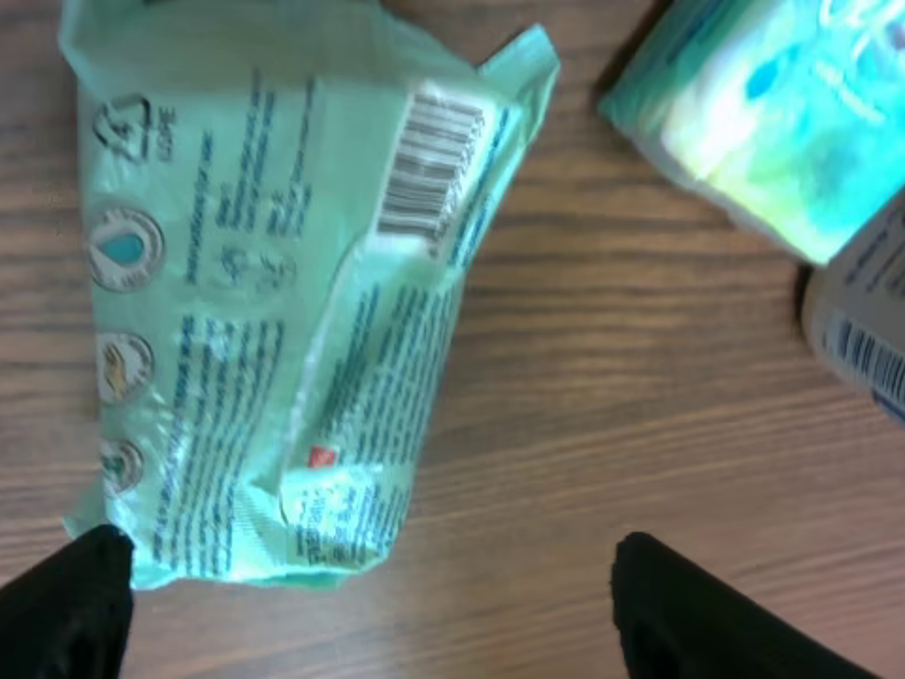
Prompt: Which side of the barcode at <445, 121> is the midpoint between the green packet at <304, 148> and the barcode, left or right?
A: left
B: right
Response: A: left

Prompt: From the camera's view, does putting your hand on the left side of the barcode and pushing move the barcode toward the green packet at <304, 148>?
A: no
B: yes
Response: A: no

